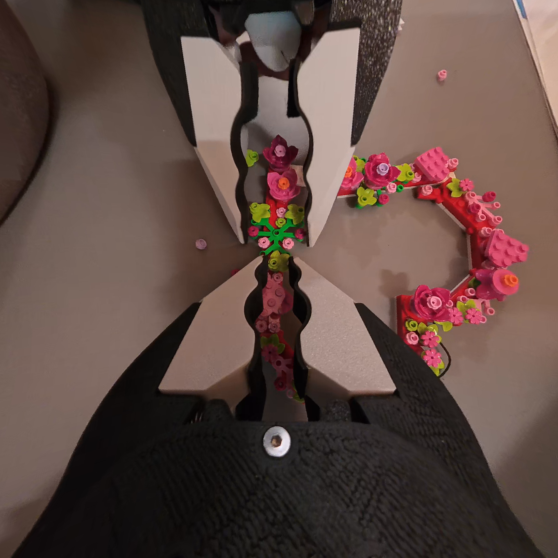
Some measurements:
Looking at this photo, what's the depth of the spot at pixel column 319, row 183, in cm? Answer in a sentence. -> The spot at pixel column 319, row 183 sits 12.5 cm from the camera.
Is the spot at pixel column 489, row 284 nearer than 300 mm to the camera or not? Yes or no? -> Yes
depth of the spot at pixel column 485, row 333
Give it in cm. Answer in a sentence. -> From the viewpoint of this photo, the spot at pixel column 485, row 333 is 16.2 cm away.
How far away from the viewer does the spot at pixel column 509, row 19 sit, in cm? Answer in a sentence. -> From the viewpoint of this photo, the spot at pixel column 509, row 19 is 23.0 cm away.
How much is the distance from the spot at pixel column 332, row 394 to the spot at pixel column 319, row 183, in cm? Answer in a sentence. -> Measured in 3D, the distance from the spot at pixel column 332, row 394 to the spot at pixel column 319, row 183 is 10.3 cm.
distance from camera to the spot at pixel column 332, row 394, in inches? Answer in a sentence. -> The distance from the camera to the spot at pixel column 332, row 394 is 2.6 in.
